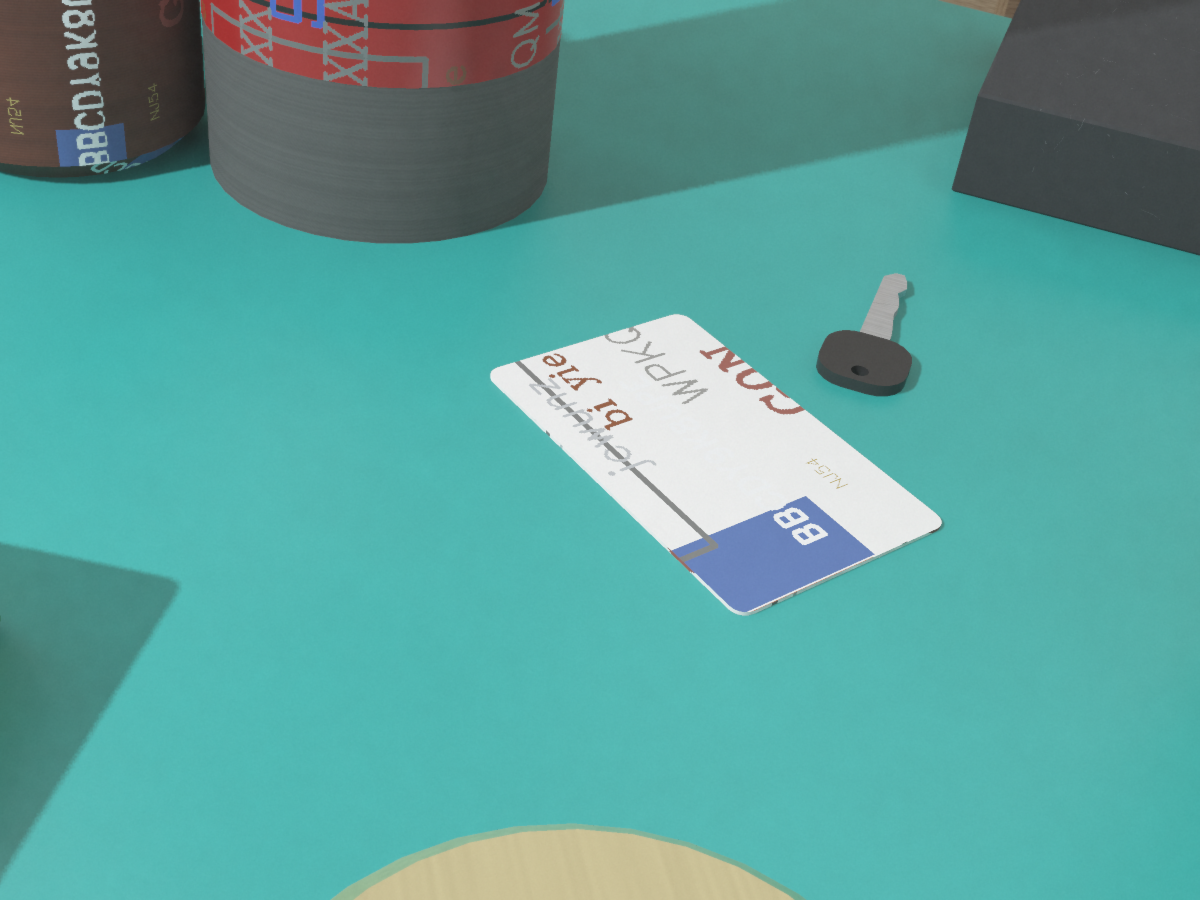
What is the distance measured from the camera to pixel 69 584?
253mm

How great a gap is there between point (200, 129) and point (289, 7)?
0.080m

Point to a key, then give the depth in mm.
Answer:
[869,348], 336 mm

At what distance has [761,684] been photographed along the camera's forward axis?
252 millimetres

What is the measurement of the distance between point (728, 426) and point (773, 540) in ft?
0.119

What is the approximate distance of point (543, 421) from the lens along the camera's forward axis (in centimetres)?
30.4

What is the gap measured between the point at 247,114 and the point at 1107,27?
0.261m

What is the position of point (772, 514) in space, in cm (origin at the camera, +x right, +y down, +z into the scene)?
(3.4, 1.3, 28.8)

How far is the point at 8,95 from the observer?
1.128 feet

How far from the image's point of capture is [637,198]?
15.28 inches

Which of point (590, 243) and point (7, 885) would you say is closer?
point (7, 885)

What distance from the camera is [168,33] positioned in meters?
0.356

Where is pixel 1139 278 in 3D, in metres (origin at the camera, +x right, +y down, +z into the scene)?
(0.140, -0.045, 0.383)

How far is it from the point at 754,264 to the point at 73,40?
16.9 cm

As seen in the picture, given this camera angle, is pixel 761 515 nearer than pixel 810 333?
Yes

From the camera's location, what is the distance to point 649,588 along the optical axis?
10.56 inches

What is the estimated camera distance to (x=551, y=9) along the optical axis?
34.9 centimetres

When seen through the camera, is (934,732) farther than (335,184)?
No
